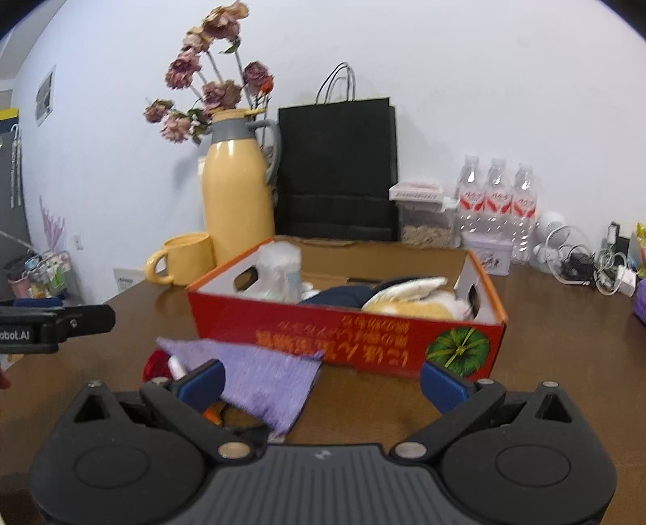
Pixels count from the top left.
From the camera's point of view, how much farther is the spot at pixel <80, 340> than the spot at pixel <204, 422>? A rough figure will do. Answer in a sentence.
I'd say 27 centimeters.
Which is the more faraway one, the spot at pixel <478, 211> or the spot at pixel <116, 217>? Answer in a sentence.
The farther one is the spot at pixel <116, 217>.
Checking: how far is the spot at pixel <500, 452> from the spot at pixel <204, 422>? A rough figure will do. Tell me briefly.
Around 7 centimeters.
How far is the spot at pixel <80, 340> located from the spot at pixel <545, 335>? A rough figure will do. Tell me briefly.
approx 66 centimeters
